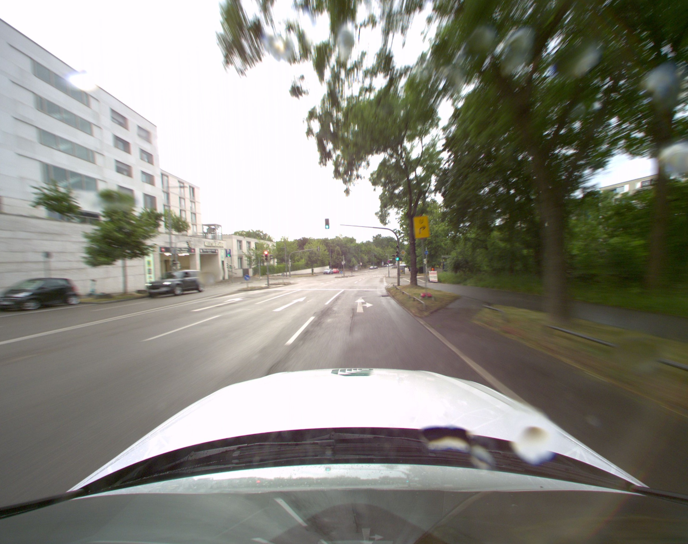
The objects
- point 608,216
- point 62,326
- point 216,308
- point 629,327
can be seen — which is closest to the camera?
point 629,327

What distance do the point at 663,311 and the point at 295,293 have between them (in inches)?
604

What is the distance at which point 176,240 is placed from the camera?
3379 cm

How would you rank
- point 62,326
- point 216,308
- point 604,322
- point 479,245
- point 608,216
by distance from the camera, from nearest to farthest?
1. point 604,322
2. point 62,326
3. point 216,308
4. point 608,216
5. point 479,245

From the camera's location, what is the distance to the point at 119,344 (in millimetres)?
5580

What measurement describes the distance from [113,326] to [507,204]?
14.3 meters

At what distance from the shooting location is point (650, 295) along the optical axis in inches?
324

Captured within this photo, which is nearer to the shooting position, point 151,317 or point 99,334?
point 99,334

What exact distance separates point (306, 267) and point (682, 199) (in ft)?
229

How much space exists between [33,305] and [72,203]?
530 inches

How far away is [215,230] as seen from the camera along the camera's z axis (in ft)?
148

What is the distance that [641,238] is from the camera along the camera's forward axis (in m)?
11.3

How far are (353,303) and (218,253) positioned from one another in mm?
40301

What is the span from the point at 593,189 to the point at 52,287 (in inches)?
1034

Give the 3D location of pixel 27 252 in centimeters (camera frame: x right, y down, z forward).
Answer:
(-2219, -121, 1777)

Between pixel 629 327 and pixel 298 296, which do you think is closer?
pixel 629 327

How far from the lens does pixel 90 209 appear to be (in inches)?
1077

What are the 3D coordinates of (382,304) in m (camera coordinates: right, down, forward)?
(1.51, 1.51, 11.56)

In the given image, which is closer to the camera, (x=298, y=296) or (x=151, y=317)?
(x=151, y=317)

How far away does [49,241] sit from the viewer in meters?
19.2

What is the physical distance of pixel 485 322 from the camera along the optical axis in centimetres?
660

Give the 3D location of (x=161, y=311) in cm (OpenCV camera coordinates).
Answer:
(-734, 159, 1009)

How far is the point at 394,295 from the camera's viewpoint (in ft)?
46.8
